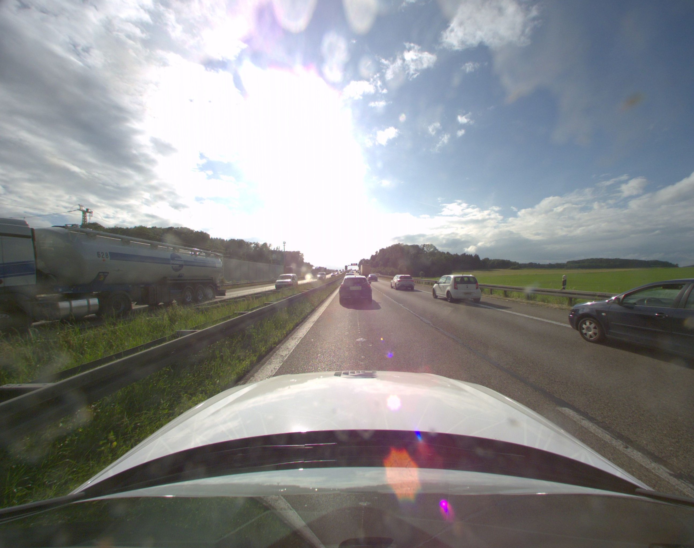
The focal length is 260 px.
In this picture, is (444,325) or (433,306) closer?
(444,325)

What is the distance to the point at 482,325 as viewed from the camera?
24.6ft

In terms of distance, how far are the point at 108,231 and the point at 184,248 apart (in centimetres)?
503

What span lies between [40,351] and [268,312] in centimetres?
408

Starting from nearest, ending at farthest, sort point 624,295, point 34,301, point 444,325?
point 624,295 < point 444,325 < point 34,301

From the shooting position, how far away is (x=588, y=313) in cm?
576

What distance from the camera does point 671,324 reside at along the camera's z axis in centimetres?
428

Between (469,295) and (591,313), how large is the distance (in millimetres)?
7614

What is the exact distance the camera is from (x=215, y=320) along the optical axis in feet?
15.8

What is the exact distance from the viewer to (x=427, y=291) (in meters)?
22.4

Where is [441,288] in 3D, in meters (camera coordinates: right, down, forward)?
(5.16, 0.91, 15.02)

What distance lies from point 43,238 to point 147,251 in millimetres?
4798

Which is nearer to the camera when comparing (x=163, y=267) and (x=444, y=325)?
(x=444, y=325)

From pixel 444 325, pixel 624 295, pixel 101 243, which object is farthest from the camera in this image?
pixel 101 243

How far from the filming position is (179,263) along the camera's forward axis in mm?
16081

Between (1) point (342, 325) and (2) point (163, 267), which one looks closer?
(1) point (342, 325)

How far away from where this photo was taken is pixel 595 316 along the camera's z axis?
18.3 ft

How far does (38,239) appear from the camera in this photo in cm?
870

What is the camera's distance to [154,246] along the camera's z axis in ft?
48.0

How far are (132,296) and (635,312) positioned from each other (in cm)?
1773

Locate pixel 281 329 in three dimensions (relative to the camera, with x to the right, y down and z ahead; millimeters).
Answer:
(-1793, 1425, 6602)

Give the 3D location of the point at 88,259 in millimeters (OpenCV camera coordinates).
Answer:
(-11486, -547, 11340)

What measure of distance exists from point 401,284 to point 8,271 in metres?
21.9
